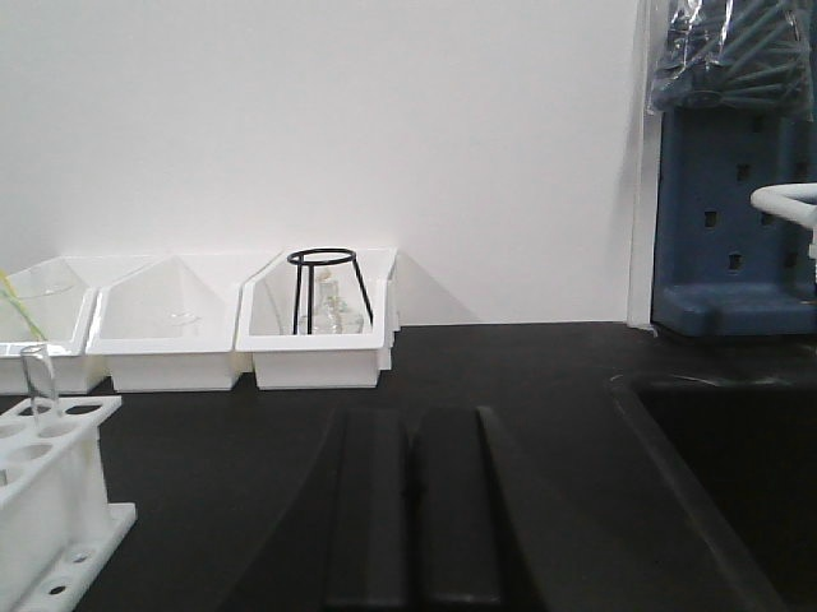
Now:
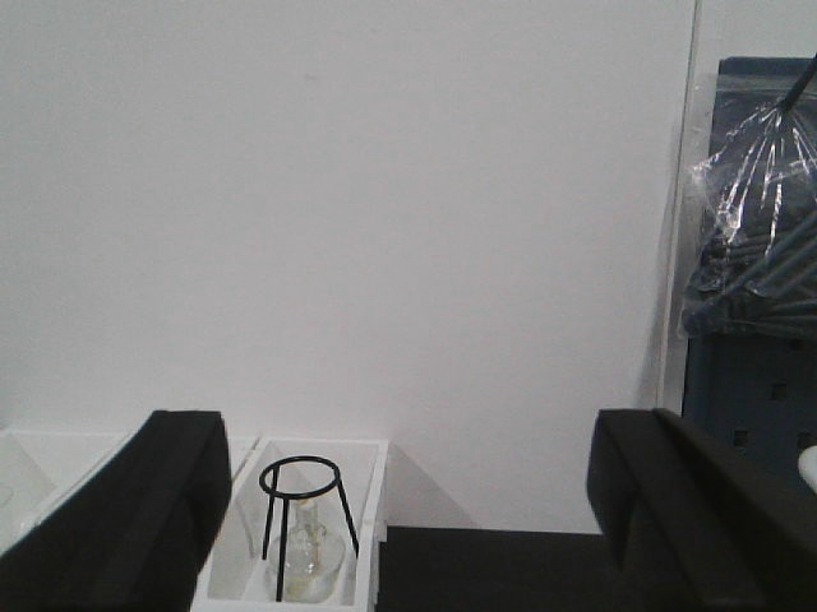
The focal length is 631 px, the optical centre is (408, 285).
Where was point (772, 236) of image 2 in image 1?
[729, 15]
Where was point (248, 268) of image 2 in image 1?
[263, 92]
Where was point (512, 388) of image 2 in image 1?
[506, 192]
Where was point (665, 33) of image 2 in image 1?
out of view
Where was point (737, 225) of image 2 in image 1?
[697, 6]
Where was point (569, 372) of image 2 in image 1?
[557, 174]
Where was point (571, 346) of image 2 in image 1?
[557, 148]
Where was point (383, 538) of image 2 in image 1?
[397, 330]
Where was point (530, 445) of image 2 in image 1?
[524, 245]
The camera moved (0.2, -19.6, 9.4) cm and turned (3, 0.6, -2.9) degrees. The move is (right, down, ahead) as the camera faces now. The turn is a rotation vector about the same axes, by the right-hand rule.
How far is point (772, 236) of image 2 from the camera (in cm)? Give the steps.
Same point in image 1: (729, 15)
Lens distortion: small
Without the rotation = (729, 15) rotated by (-3, -0.6, 2.9) degrees = (727, 70)
Disparity in y = 70 - 236 = -166 px
Pixels from centre = 70 - 285 = -215 px
Depth = (focal length × move down - pixels from centre × move ahead) / disparity = (631 × (-19.6) - (-215) × 9.4) / (-166) = (-12367.6 - (-2021)) / (-166) = -10346.6 / (-166) = 62.3 cm
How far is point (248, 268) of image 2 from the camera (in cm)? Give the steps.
Same point in image 1: (263, 92)
Lens distortion: small
Without the rotation = (263, 92) rotated by (-3, -0.6, 2.9) degrees = (267, 120)
Disparity in y = 120 - 268 = -148 px
Pixels from centre = 120 - 285 = -165 px
Depth = (focal length × move down - pixels from centre × move ahead) / disparity = (631 × (-19.6) - (-165) × 9.4) / (-148) = (-12367.6 - (-1551)) / (-148) = -10816.6 / (-148) = 73.1 cm
